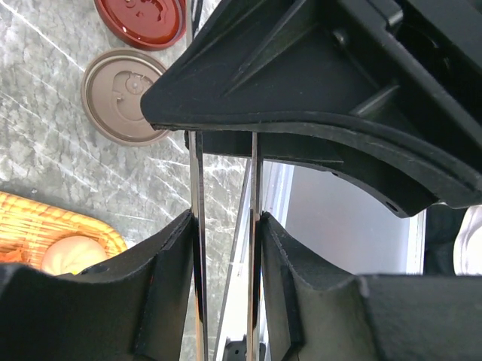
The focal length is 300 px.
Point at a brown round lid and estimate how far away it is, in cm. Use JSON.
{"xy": [121, 74], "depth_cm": 35.5}
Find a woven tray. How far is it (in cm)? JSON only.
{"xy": [32, 225], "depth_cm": 28.7}
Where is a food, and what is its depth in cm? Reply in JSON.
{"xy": [74, 253], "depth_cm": 28.0}
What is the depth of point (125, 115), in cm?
35.3
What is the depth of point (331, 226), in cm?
56.1
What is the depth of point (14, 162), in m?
0.29
